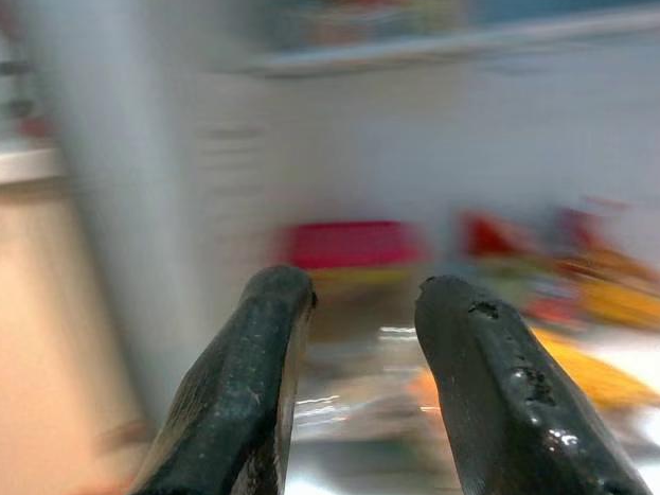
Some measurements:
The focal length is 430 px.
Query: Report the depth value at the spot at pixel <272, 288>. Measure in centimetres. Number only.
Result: 8.1
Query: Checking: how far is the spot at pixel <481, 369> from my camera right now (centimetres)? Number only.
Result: 6.6
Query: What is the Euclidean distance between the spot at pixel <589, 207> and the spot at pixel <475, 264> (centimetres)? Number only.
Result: 8.9
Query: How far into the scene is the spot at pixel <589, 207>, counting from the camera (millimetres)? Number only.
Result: 305
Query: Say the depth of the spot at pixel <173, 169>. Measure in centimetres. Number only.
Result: 20.3
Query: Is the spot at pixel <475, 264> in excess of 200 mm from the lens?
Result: Yes
